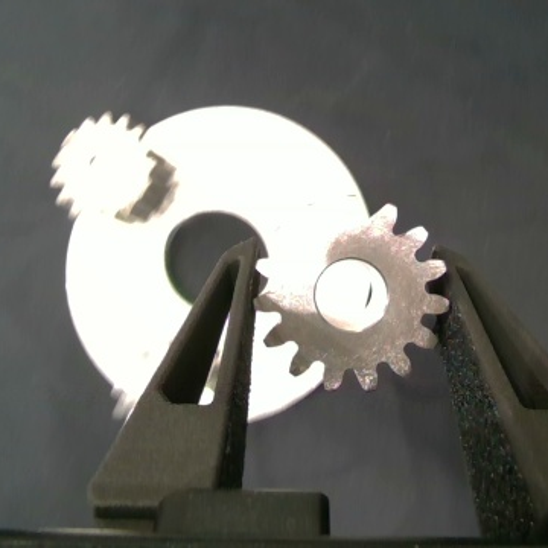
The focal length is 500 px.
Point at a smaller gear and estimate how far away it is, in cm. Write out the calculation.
Position in the image: (101, 162)
Endpoints: (101, 118), (103, 213)
Size in the image = √((103 − 101)² + (213 − 118)²) = 95 px
True size ≈ 4.0 cm
Distance = focal length × true size ÷ size in the image = 500 × 4.0 ÷ 95 = 21.1 cm
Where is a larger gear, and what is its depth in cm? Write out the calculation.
Position in the image: (349, 349)
Endpoints: (275, 345), (444, 268)
Size in the image = √((444 − 275)² + (345 − 268)²) = 186 px
True size ≈ 4.0 cm
Distance = focal length × true size ÷ size in the image = 500 × 4.0 ÷ 186 = 10.8 cm
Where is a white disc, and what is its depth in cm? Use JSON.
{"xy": [261, 172], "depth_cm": 23.0}
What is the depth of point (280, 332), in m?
0.106
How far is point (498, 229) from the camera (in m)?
0.225
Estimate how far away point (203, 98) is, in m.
0.240
